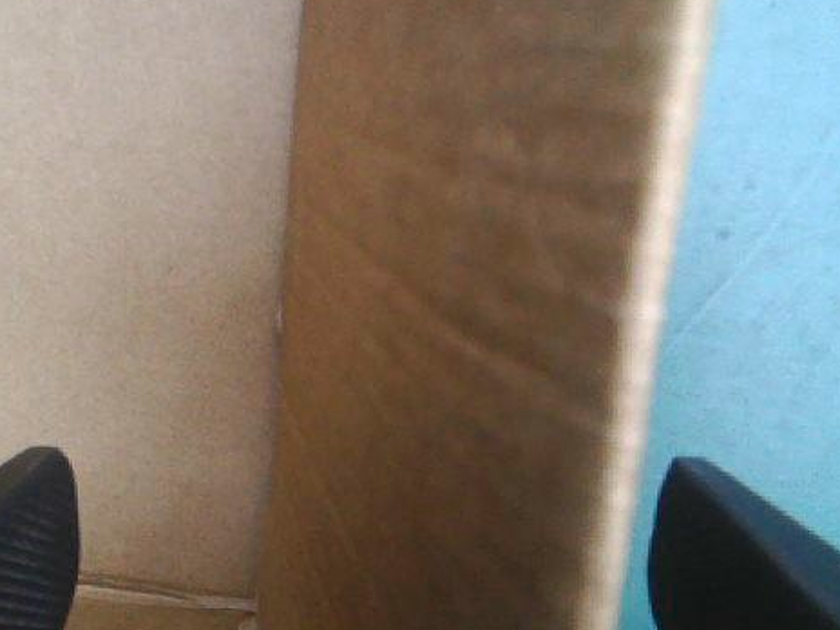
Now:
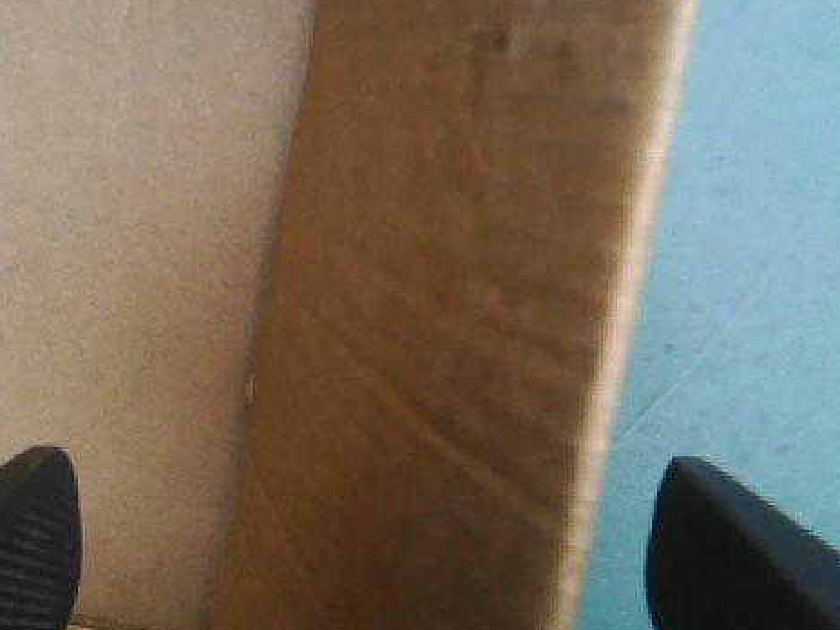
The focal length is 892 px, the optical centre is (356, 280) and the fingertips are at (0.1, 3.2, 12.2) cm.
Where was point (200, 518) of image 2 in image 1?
[228, 462]
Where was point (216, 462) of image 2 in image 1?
[242, 401]
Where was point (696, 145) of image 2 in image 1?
out of view
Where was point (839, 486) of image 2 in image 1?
out of view
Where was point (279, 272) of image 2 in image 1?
[293, 183]
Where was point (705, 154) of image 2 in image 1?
out of view
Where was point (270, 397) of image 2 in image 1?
[295, 322]
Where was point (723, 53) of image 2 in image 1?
out of view
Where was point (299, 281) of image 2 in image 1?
[311, 186]
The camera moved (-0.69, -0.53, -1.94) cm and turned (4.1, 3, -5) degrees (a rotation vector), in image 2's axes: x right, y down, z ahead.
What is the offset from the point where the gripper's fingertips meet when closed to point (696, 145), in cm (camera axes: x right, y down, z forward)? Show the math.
In image 1: out of view, so can't triangulate
Depth by eye ~ 17.8 cm
Right of the camera = (x - centre x) * depth / focal length = (696 - 356) * 17.8 / 892 = 6.8 cm
Down from the camera = (y - centre y) * depth / focal length = (145 - 280) * 17.8 / 892 = -2.7 cm
From the fingertips = (right, down, depth) - fingertips = (6.8, -2.7, 17.8) - (0.1, 3.2, 12.2) = (6.7, -5.9, 5.6) cm
Would the fingertips close on that exact spot? no
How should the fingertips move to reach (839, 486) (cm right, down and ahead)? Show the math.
In image 1: out of view, so can't triangulate
Depth by eye ~ 18.6 cm
Right of the camera ~ 9.9 cm
Down from the camera ~ 4.2 cm
From the fingertips = (right, down, depth) - fingertips = (9.9, 4.2, 18.6) - (0.1, 3.2, 12.2) = (9.8, 1.0, 6.4) cm
Would the fingertips close on that exact spot? no
